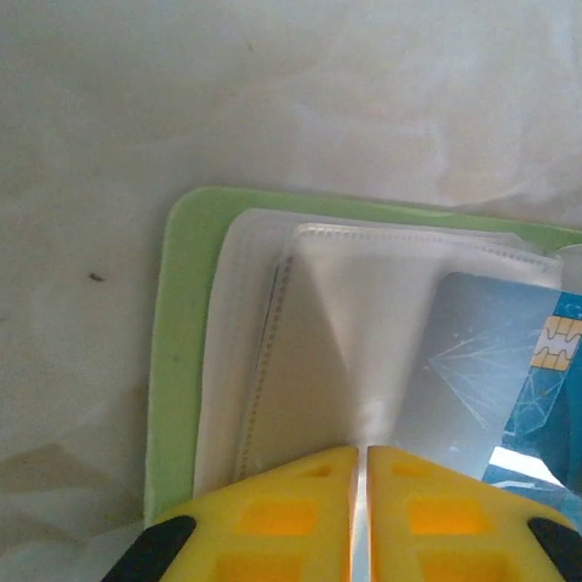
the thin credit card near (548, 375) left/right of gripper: right
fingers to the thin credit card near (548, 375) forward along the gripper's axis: 0.4 in
